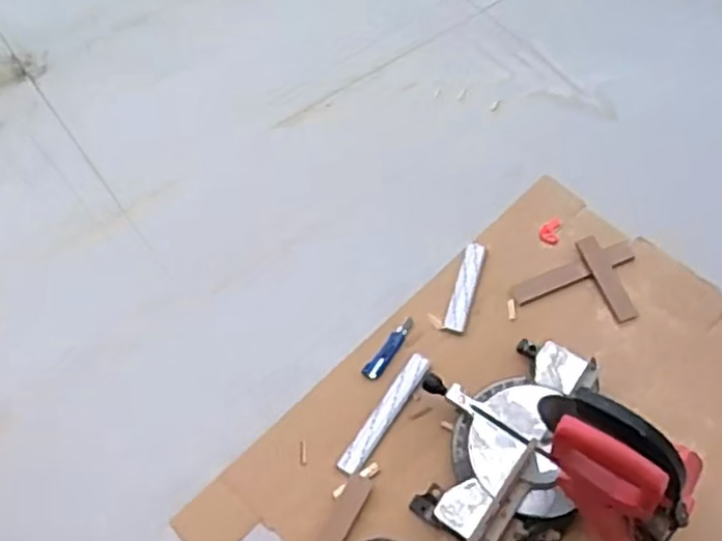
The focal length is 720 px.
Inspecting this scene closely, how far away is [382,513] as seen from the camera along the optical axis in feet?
4.502

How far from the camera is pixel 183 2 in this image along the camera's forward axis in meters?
2.005

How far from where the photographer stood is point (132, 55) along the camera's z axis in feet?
6.275

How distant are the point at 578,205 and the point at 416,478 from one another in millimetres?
709

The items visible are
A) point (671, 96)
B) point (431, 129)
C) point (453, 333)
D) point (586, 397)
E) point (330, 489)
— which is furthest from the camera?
point (671, 96)

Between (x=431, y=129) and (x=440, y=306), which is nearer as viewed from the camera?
(x=440, y=306)

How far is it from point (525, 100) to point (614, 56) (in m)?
0.541

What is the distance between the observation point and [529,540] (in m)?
1.327

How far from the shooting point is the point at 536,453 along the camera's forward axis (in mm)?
1321

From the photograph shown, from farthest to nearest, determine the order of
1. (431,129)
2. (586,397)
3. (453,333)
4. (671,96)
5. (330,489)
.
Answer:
(671,96), (431,129), (453,333), (330,489), (586,397)

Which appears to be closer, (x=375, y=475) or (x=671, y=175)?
(x=375, y=475)

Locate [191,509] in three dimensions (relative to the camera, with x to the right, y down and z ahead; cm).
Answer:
(-32.4, 45.8, 139.2)

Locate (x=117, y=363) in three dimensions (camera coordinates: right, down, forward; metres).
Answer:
(-0.533, 0.204, 1.599)

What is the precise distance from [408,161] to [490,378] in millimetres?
585

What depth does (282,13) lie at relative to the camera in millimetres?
2014

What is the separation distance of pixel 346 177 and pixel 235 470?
0.734m

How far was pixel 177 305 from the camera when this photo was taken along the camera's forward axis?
164.0cm

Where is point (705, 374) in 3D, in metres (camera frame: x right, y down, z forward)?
(0.706, 0.214, 1.462)

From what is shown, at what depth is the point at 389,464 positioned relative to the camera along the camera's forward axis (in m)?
1.408

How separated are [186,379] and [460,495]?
646 mm

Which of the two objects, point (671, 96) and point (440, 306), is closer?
point (440, 306)

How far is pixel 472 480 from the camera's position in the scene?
1338 millimetres

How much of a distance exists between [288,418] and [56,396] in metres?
0.522
